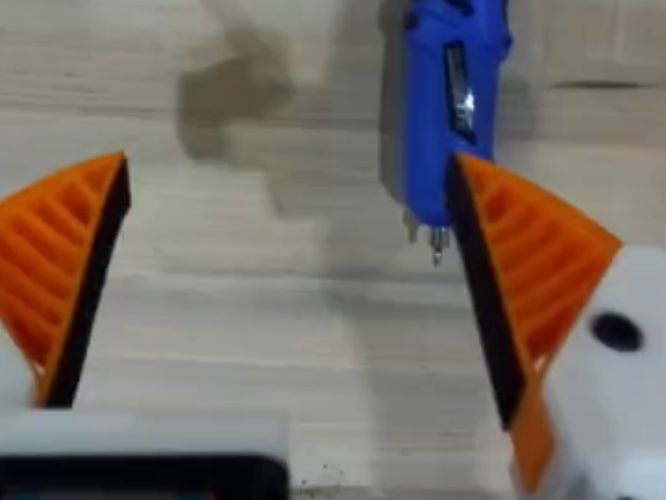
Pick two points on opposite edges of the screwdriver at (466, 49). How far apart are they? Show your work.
Actual span ≈ 5.1 cm
Opposite edges: (406, 49), (507, 49)
Span in pixels = 507 - 406 = 101 px
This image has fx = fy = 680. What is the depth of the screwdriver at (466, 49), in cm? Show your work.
Depth = focal length × actual span / span in pixels = 680 × 5.1 / 101 = 34.3 cm
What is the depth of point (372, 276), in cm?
39.8
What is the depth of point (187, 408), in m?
0.412
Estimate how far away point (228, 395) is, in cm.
41.1
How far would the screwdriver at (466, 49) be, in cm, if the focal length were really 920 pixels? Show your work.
Depth = focal length × actual span / span in pixels = 920 × 5.1 / 101 = 46.5 cm
